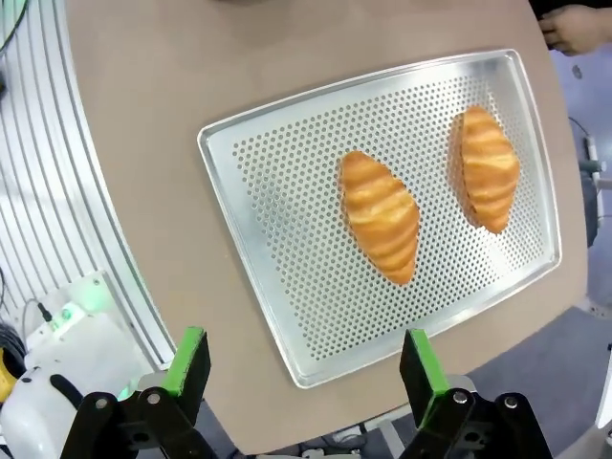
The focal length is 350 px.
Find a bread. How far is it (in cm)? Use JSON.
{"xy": [381, 209], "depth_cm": 31.8}
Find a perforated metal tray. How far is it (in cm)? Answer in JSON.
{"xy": [337, 316], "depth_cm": 37.8}
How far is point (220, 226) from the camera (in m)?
0.34
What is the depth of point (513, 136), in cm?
37.1
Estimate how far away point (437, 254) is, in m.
0.38
